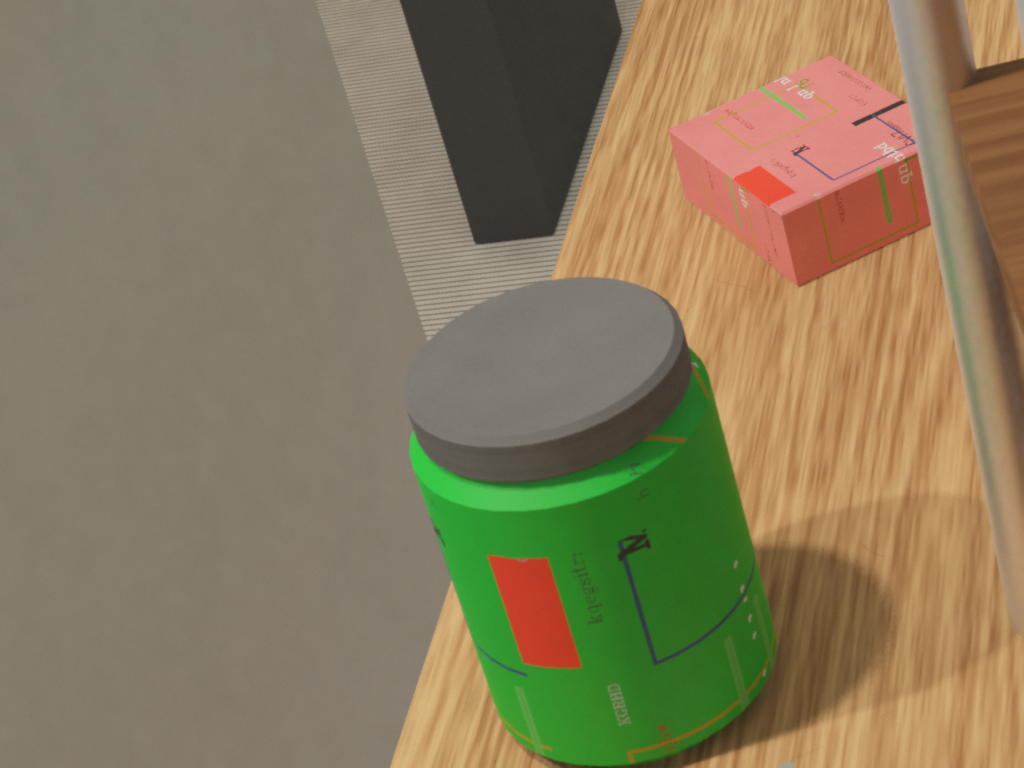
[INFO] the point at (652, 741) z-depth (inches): 27
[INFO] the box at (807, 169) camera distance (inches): 35
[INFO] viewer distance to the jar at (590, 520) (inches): 26
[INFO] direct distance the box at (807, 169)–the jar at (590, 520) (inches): 11
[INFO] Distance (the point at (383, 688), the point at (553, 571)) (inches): 36
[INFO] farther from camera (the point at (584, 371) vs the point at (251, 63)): point at (251, 63)
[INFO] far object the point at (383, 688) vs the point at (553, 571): point at (383, 688)
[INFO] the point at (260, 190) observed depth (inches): 57
